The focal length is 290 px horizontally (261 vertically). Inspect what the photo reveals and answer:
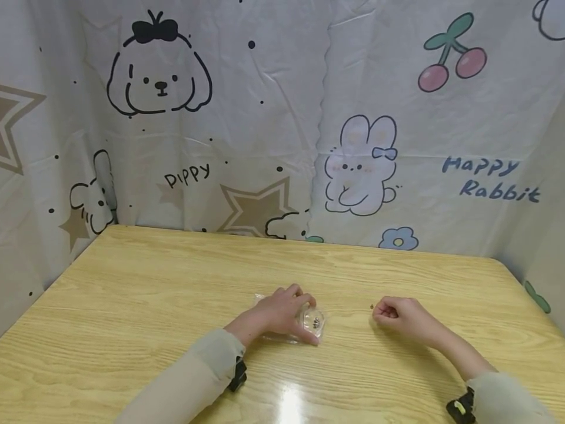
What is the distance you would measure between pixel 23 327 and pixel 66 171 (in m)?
0.331

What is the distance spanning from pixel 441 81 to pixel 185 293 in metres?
0.666

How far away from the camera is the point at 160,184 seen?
2.293 ft

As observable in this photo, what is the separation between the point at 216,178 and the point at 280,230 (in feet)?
0.718

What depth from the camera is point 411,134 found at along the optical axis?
2.016ft

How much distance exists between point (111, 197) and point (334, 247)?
0.600m

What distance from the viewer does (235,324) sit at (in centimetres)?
42.3

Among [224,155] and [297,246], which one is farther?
[297,246]

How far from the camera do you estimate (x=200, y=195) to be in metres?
0.685

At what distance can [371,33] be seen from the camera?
51.8 centimetres

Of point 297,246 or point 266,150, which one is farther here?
point 297,246

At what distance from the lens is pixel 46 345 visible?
45.1 centimetres

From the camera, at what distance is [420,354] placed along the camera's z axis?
49.8 centimetres

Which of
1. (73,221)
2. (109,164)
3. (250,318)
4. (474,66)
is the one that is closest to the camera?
(250,318)

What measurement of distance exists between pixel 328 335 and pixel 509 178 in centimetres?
52.9

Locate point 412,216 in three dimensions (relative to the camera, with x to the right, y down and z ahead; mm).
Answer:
(304, 11, 711)

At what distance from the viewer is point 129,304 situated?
539 mm

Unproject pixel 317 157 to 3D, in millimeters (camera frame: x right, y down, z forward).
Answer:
(75, -130, 634)

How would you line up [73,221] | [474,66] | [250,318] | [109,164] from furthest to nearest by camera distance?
[109,164] → [73,221] → [474,66] → [250,318]

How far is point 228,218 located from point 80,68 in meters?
0.464

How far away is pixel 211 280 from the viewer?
1.993 ft

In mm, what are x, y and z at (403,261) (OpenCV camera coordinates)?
(289, 131, 722)

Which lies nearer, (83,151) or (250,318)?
(250,318)
